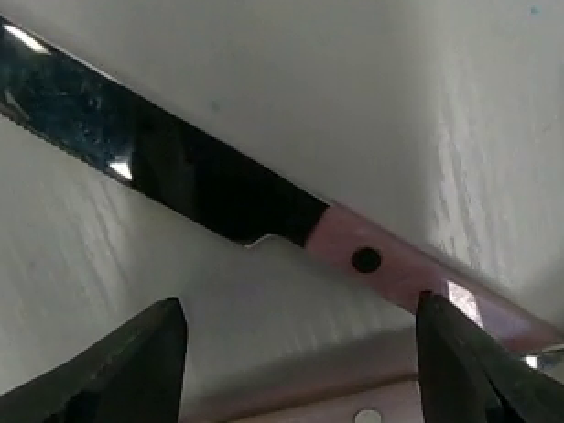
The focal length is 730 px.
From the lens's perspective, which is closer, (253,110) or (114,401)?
(114,401)

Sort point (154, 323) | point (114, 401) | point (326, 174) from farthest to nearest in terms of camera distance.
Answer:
1. point (326, 174)
2. point (154, 323)
3. point (114, 401)

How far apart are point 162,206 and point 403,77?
0.055 meters

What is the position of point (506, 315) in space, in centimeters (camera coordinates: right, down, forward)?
(4.9, 2.3, 15.5)

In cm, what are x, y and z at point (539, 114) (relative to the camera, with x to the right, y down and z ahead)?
(5.1, -1.9, 14.1)

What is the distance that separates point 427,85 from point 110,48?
61 mm

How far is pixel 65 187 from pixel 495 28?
0.297 feet

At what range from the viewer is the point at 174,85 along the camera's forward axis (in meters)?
0.141

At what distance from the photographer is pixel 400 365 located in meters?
0.162

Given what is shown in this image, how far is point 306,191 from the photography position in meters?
0.147

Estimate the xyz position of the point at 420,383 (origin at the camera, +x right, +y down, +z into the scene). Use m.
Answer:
(0.028, 0.034, 0.142)

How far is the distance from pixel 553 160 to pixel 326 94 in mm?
48

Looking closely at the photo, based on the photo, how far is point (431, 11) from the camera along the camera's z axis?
5.32 inches

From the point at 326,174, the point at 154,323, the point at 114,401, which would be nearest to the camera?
the point at 114,401

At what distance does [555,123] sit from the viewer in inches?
5.59

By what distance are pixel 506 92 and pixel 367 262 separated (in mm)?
44

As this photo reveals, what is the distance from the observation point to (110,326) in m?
0.161

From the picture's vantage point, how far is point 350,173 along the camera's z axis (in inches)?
5.77

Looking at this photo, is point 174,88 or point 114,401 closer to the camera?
point 114,401

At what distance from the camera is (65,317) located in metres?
0.160

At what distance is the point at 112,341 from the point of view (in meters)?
0.117

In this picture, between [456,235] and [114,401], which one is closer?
[114,401]

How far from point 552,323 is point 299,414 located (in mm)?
60
